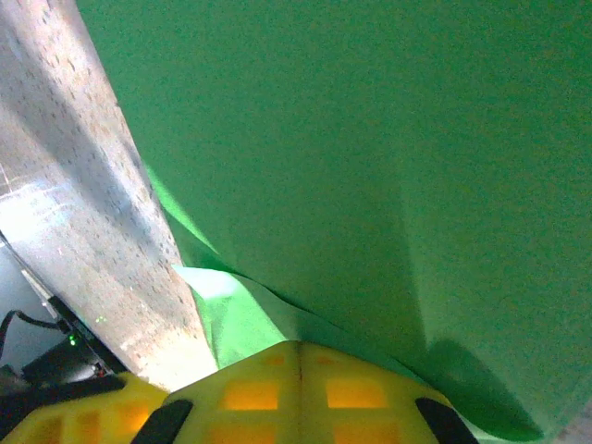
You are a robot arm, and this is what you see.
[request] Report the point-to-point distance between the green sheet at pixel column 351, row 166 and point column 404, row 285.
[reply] 0.8 inches
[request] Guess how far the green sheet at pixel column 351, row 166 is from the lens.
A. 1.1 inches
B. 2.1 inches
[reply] B.
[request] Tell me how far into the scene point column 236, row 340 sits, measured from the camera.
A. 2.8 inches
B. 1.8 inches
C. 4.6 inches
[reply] C.
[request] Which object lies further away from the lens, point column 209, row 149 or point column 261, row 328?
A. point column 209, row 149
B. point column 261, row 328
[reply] B.
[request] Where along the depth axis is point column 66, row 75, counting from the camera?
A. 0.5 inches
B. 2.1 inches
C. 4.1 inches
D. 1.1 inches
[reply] C.
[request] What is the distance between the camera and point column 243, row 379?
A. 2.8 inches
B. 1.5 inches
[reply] A.
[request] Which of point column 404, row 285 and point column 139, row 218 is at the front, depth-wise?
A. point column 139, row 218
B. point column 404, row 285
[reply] B.
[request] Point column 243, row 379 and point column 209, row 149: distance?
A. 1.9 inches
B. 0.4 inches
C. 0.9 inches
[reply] A.
